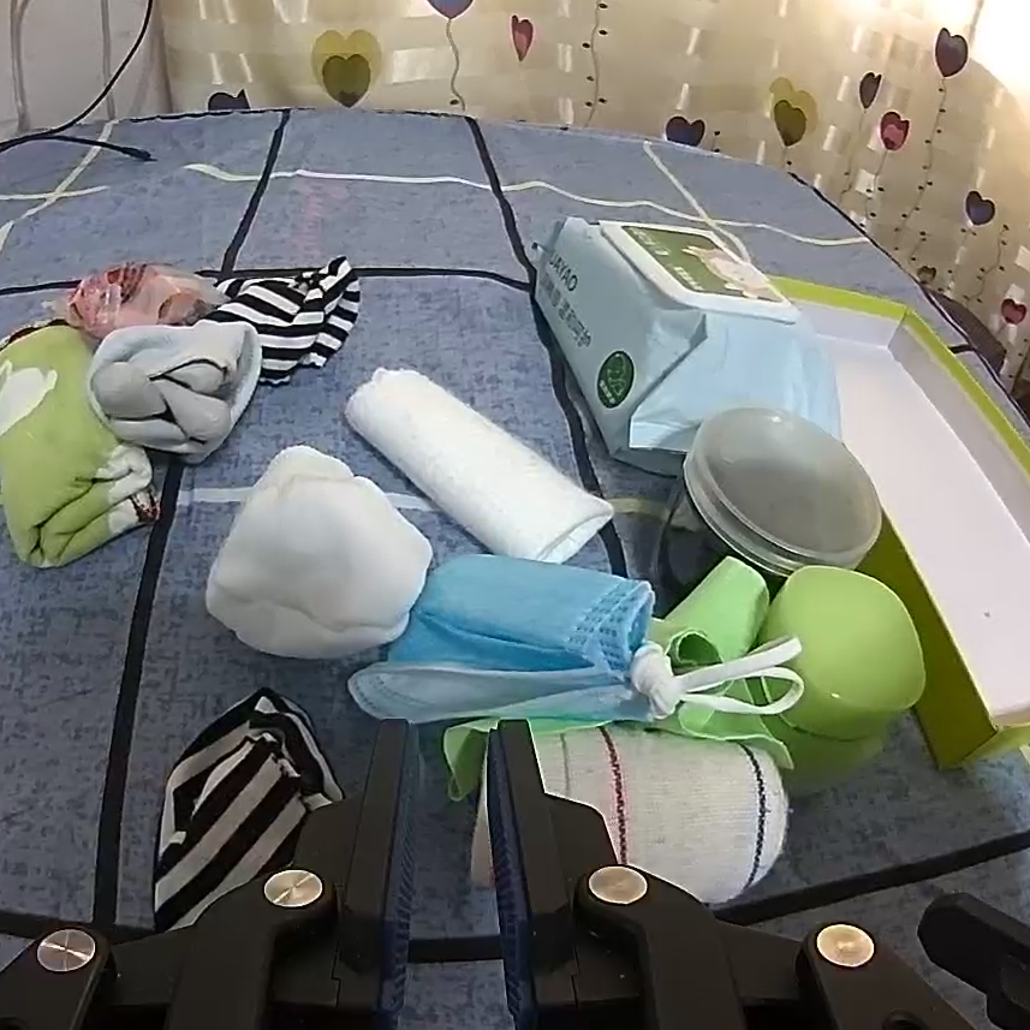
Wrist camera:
Could you work out how the wipes pack seen at (673, 332) must move to reach the white cloth seen at (486, 478), in terms of the camera's left/right, up/down and forward/back? (Unit: inches)
left 2.9 in / down 2.3 in / back 0.3 in
If the robot picked up the green cloth seen at (72, 478), which horizontal direction would it need to carry it to reach the white cloth seen at (486, 478)?
right
